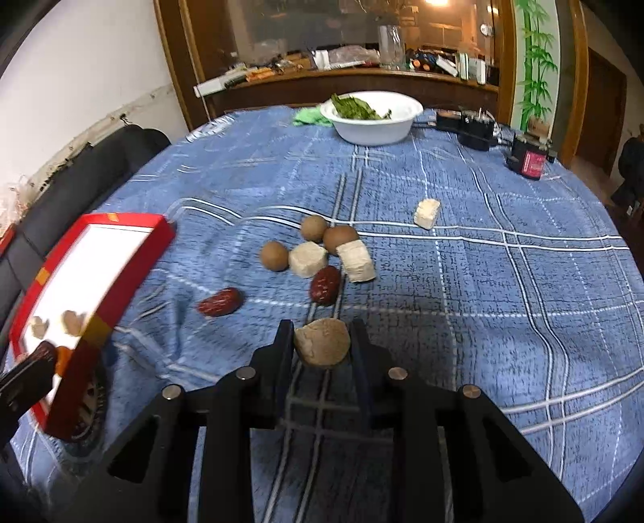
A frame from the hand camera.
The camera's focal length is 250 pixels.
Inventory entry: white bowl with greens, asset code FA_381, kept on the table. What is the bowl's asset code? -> FA_381
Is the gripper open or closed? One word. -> Open
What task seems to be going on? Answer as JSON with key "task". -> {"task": "picking up food pieces from a table"}
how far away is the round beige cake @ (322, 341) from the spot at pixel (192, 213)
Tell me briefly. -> ~16.4 cm
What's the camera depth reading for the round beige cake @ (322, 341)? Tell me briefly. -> About 10.4 cm.
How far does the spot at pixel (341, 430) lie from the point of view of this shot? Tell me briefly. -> About 9.6 cm from the camera.
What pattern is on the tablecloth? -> It has pale crossing lines on a mottled blue background.
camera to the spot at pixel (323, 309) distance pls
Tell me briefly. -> I'd estimate 14.7 cm.
